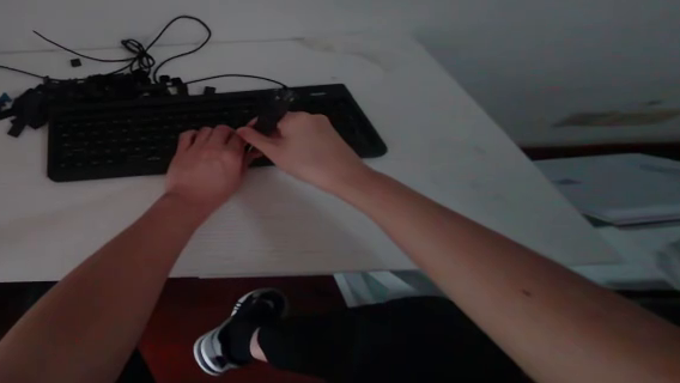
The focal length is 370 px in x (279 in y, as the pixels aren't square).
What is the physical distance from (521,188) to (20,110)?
2.052 feet

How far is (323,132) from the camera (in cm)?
39.7

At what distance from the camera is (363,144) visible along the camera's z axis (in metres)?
0.547

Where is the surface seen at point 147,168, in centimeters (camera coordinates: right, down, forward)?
(-20.4, -1.8, 43.2)

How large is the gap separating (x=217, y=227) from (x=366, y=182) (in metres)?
0.175

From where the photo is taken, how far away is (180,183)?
1.294 feet

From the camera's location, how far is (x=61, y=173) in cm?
38.0

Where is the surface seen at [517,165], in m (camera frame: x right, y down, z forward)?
(0.190, -0.052, 0.624)

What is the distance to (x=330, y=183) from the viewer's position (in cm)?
38.6

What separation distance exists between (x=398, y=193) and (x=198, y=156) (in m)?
0.181

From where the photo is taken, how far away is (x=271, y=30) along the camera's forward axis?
0.587 m

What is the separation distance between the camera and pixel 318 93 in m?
0.557

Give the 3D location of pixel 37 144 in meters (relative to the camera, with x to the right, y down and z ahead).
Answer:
(-0.347, -0.051, 0.383)

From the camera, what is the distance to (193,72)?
20.31 inches

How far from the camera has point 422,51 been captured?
2.239ft

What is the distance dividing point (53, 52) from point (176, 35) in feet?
0.675
